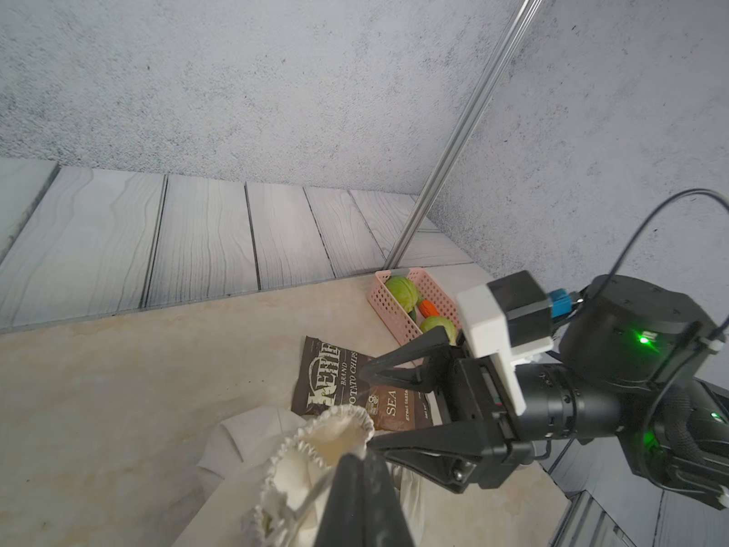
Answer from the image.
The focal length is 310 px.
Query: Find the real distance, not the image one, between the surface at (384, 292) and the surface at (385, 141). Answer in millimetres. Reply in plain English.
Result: The real-world distance between the surface at (384, 292) and the surface at (385, 141) is approximately 331 millimetres.
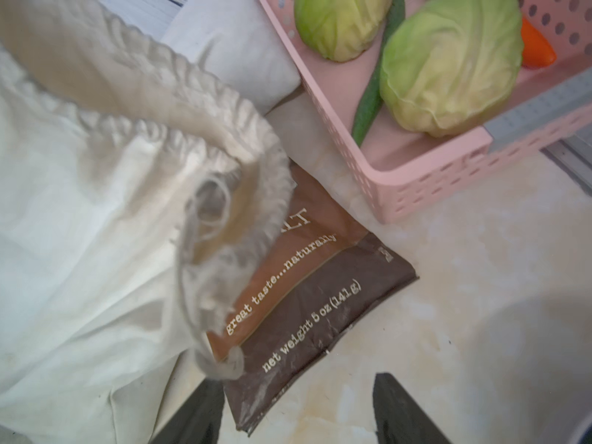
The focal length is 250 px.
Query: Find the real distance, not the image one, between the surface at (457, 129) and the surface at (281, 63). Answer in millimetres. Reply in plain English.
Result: The real-world distance between the surface at (457, 129) and the surface at (281, 63) is approximately 162 millimetres.
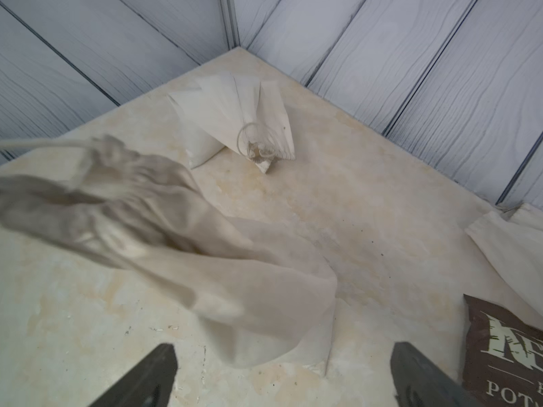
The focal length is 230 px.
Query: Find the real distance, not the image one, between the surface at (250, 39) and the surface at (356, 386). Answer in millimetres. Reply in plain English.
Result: The real-world distance between the surface at (250, 39) and the surface at (356, 386) is approximately 701 millimetres.
